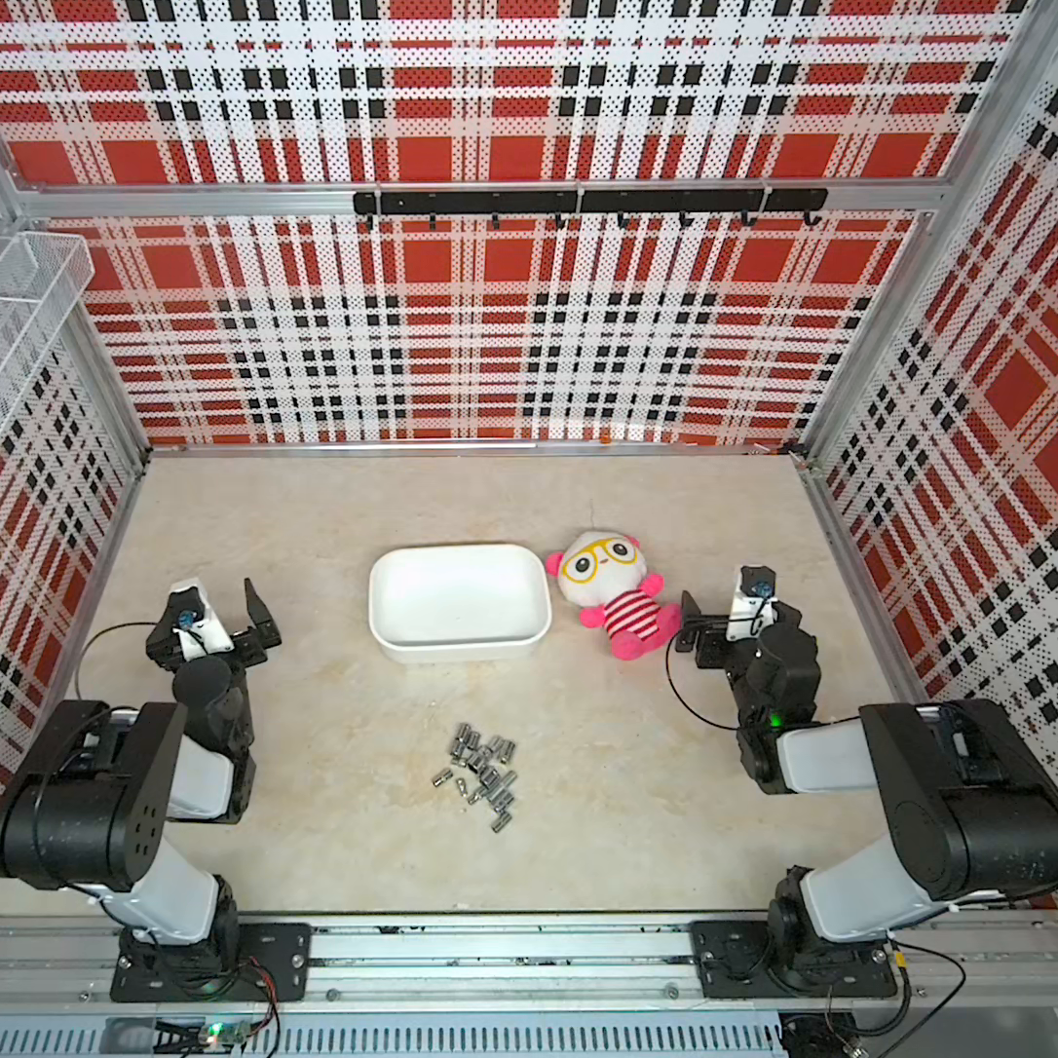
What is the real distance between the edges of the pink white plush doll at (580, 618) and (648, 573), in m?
0.115
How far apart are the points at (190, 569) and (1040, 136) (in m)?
1.205
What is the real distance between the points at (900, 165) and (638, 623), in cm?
67.0
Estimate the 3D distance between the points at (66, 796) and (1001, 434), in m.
1.044
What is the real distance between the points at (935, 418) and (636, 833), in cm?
68.6
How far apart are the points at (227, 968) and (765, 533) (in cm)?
93.2
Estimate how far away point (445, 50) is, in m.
0.798
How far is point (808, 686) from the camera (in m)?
0.704
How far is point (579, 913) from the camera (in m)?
0.782
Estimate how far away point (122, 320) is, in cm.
107.7
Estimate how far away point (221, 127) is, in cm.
86.1
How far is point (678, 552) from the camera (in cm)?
110.0
